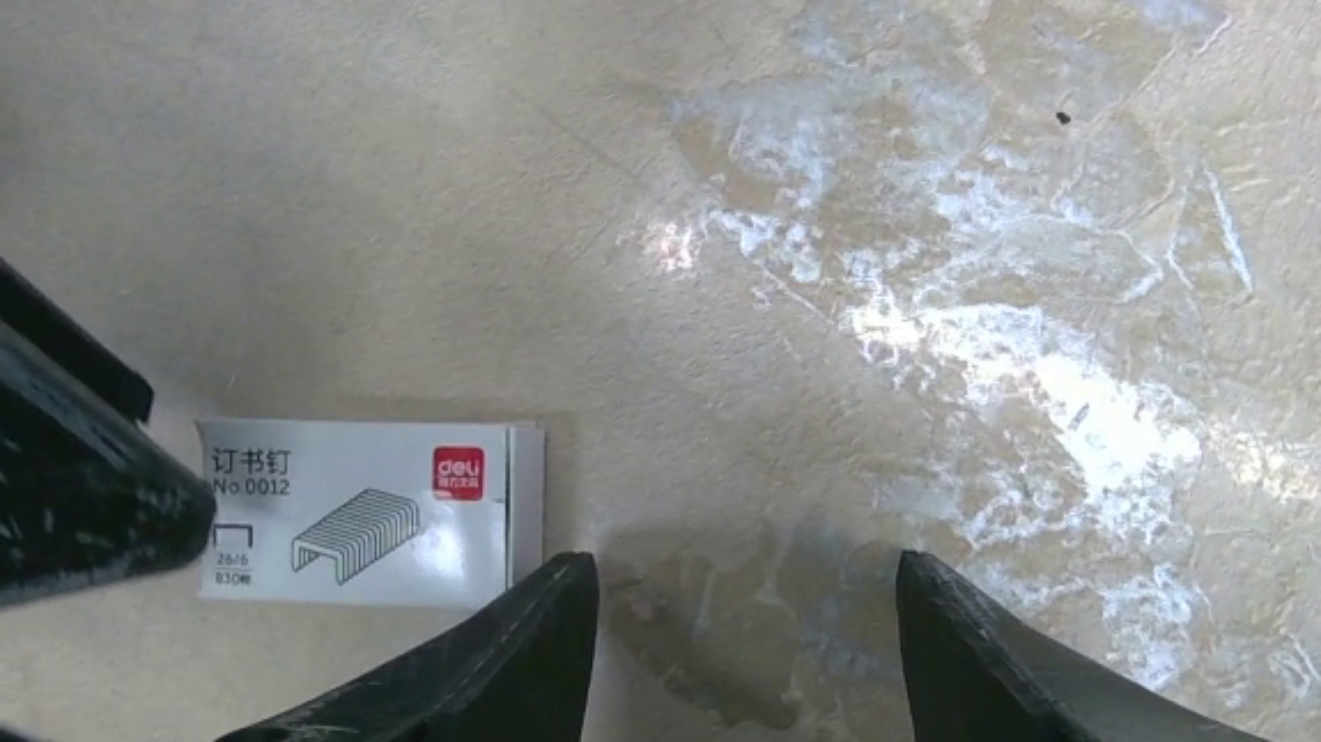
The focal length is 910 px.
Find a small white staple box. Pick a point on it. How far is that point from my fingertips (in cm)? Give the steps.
Where the fingertips would meet: pixel (744, 575), depth ~ 14.9 cm
Small white staple box: pixel (338, 511), depth ~ 14.4 cm
Ahead = object depth - fingertip depth = 14.4 - 14.9 = -0.5 cm
Right of the fingertips ~ -6.5 cm
Down from the fingertips ~ -1.1 cm
Straight-line distance = sqrt(ahead**2 + right**2 + down**2) = sqrt((-0.5)**2 + (-6.5)**2 + (-1.1)**2) = 6.6 cm
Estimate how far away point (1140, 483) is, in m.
0.148
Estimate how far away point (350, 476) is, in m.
0.144
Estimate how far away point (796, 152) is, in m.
0.152
